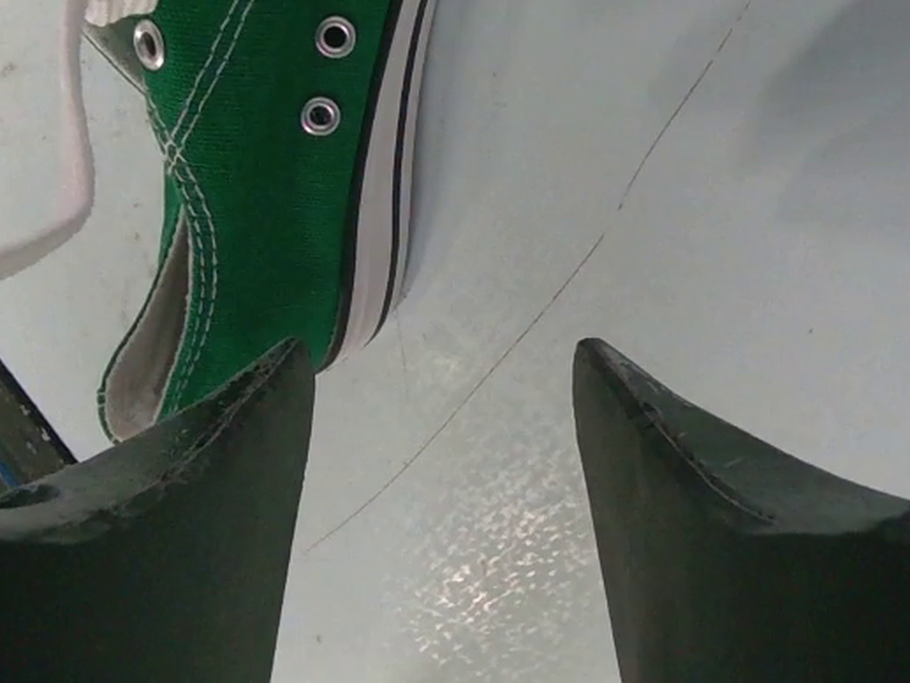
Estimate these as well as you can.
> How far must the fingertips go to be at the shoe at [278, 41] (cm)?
6.9cm.
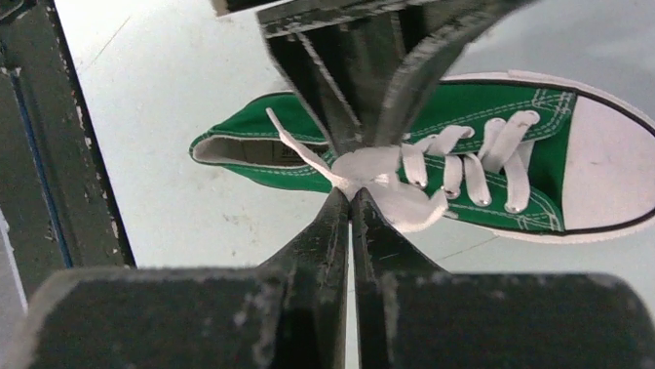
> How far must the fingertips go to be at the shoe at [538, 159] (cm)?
11.7cm.
